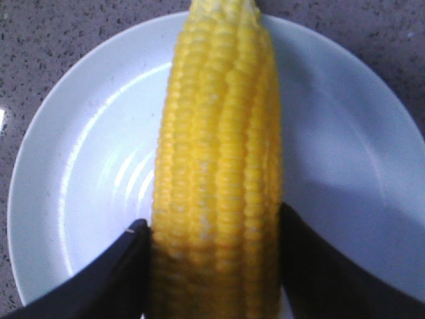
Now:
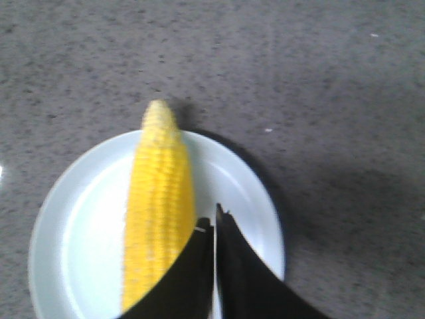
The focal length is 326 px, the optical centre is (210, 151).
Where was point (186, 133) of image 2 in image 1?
[271, 20]
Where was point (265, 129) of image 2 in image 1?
[404, 33]
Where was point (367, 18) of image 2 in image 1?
out of view
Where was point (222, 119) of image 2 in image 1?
[327, 11]
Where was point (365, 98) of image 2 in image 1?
out of view
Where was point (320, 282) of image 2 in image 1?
out of view
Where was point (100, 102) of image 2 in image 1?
out of view
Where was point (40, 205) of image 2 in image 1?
[24, 132]
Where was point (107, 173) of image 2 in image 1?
[129, 88]
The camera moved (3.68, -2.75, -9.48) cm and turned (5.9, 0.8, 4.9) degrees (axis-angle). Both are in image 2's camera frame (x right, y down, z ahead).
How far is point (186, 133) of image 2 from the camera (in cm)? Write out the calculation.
Same point in image 1: (271, 20)
Lens distortion: small
Without the rotation = (271, 20) rotated by (-5.9, -0.8, -4.9) degrees = (255, 53)
Disparity in y = 53 - 133 = -80 px
Pixels from centre = 53 - 151 = -98 px
Depth = (focal length * move down - pixels from centre * move ahead) / disparity = (326 * (-2.75) - (-98) * (-9.48)) / (-80) = (-896.5 - 929.04) / (-80) = -1825.54 / (-80) = 22.8 cm
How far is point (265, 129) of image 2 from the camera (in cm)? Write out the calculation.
Same point in image 1: (404, 33)
Lens distortion: small
Without the rotation = (404, 33) rotated by (-5.9, -0.8, -4.9) degrees = (383, 55)
Disparity in x = 383 - 265 = 118 px
Pixels from centre = 383 - 210 = 173 px
Depth = (focal length * move right - pixels from centre * move ahead) / disparity = (326 * 3.68 - 173 * (-9.48)) / 118 = (1199.68 - (-1640.04)) / 118 = 2839.72 / 118 = 24.1 cm
